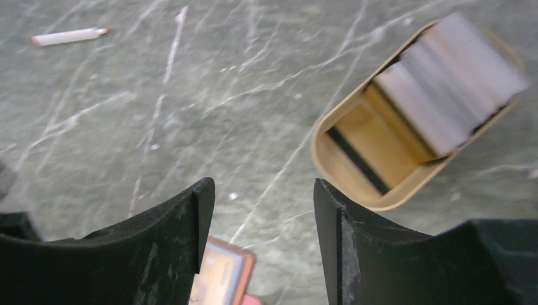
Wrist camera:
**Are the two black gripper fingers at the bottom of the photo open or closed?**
The gripper fingers are open, with a gap between them.

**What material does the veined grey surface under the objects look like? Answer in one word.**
Marble

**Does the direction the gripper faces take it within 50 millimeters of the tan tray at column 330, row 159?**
No.

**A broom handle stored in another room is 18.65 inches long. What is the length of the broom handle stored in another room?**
18.65 inches

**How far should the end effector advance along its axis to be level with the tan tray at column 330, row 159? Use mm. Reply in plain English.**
The remaining forward travel before the fingers are even with the tan tray at column 330, row 159 is 96 millimeters.

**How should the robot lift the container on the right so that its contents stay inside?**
Keep it level

